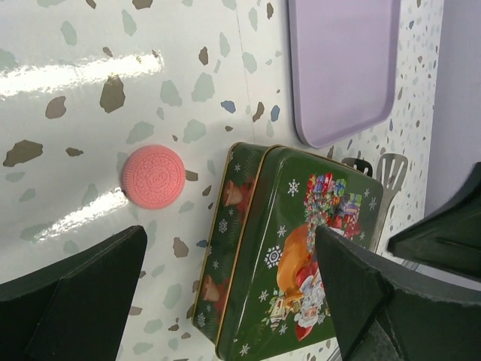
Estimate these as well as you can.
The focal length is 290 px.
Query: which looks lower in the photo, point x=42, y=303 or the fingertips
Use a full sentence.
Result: In the photo, point x=42, y=303 appears lower than the fingertips.
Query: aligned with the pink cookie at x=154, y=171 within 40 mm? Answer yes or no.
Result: no
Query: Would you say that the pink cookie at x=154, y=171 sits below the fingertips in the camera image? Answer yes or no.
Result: No.
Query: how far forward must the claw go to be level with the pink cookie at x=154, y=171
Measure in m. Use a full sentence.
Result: The along-axis distance from the fingertips to the pink cookie at x=154, y=171 works out to 0.061 m.
